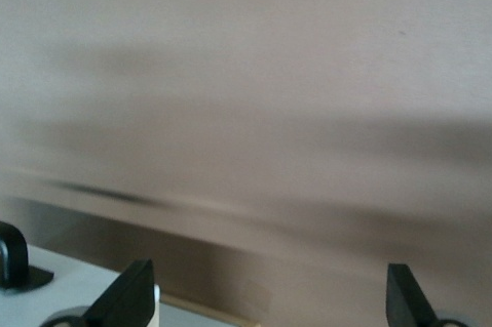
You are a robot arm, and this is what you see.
Operator: Range to the handle at (x=8, y=272)?
(A) 103.4cm
(B) 51.2cm
(C) 25.3cm
Robot: C
Operator: How much do the fingers need to go left or right to get in line with the handle at (x=8, y=272)?
(A) left: 17.6cm
(B) right: 17.6cm
Robot: A
Operator: Is the handle at (x=8, y=272) higher or lower than the gripper's aim point in the wrist camera, and by what distance?
(A) down: 4.3cm
(B) up: 4.3cm
Robot: A
